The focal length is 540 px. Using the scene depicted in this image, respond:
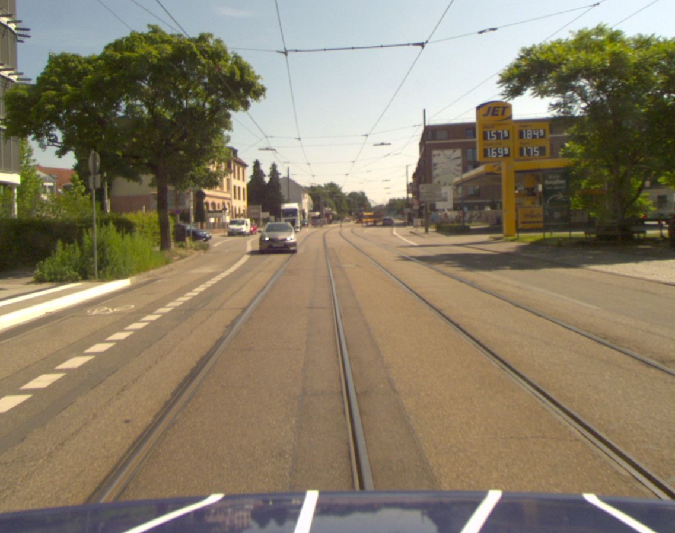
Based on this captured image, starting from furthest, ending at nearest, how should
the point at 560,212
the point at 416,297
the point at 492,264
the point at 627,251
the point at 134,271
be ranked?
the point at 560,212, the point at 627,251, the point at 492,264, the point at 134,271, the point at 416,297

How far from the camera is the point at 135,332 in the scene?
8.46 metres

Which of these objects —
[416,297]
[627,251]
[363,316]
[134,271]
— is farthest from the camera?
[627,251]

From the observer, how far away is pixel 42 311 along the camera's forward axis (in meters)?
10.2

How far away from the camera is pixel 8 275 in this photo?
16948 millimetres

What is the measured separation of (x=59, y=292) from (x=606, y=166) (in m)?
25.6

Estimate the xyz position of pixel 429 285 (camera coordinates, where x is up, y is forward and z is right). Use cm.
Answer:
(-42, 1305, 214)

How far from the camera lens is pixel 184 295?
12.3m

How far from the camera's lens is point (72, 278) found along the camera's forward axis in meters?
13.4

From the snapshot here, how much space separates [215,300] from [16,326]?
3577 millimetres

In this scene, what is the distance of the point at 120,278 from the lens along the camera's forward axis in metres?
14.5

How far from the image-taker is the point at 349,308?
33.2 feet

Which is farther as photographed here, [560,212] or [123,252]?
[560,212]

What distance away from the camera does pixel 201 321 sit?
9.01m

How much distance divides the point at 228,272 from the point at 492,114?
65.2 ft

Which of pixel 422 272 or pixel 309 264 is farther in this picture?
pixel 309 264

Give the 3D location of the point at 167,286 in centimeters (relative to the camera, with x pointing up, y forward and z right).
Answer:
(-51, 1467, -470)

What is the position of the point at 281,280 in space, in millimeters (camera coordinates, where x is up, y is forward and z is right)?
(-347, 15176, -1618)

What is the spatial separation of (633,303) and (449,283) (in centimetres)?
406

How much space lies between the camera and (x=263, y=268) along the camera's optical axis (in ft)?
58.8

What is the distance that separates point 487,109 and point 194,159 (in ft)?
56.2

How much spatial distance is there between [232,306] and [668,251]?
17.1 metres

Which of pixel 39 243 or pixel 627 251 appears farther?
pixel 627 251
